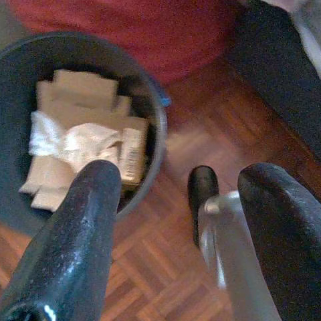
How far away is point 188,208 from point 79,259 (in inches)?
23.77

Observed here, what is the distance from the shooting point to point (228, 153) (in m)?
0.657

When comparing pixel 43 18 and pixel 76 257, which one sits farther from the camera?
pixel 43 18

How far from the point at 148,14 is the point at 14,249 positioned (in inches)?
23.57

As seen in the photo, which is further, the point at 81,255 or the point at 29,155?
the point at 29,155

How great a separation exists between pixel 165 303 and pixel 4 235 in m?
0.419

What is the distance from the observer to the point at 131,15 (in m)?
0.419

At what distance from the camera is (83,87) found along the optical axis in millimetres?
481

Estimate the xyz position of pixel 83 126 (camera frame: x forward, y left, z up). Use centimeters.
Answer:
(50.9, 14.7, 6.4)

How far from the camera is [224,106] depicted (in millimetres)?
666

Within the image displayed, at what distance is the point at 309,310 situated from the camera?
6.1cm

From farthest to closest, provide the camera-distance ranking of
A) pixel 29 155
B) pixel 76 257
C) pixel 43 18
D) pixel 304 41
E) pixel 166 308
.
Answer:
pixel 166 308, pixel 29 155, pixel 304 41, pixel 43 18, pixel 76 257

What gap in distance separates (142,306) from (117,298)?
0.061m

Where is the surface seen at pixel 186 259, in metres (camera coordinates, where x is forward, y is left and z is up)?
(0.640, -0.062, -0.237)

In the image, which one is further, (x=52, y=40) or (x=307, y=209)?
(x=52, y=40)

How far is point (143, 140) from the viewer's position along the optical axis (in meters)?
0.501

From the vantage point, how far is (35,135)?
0.513 m

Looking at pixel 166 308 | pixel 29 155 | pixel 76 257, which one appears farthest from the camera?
pixel 166 308

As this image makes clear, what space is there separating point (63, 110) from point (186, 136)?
11.56 inches

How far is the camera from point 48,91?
19.00 inches

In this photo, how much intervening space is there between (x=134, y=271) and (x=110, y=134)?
0.339 meters

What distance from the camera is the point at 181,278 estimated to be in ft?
2.088

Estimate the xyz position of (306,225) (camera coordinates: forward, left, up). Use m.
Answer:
(0.065, -0.035, -0.016)
